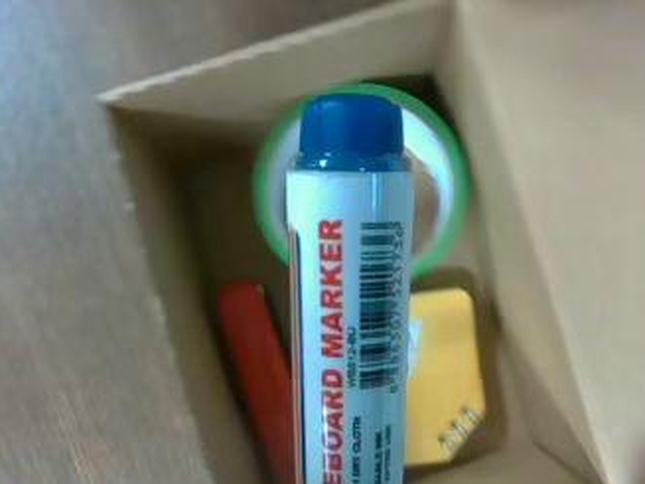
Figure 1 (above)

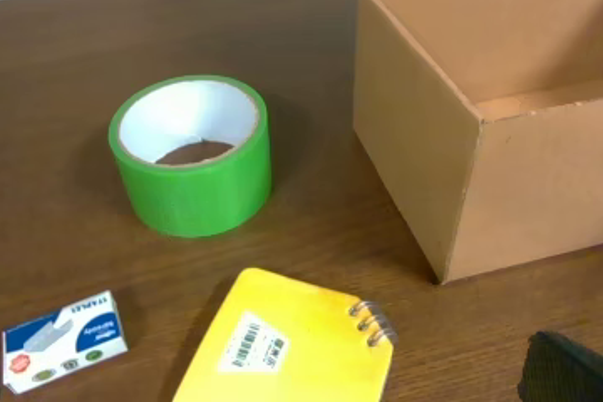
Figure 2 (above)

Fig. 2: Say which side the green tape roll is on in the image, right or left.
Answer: left
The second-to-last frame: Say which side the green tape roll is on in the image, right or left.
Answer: right
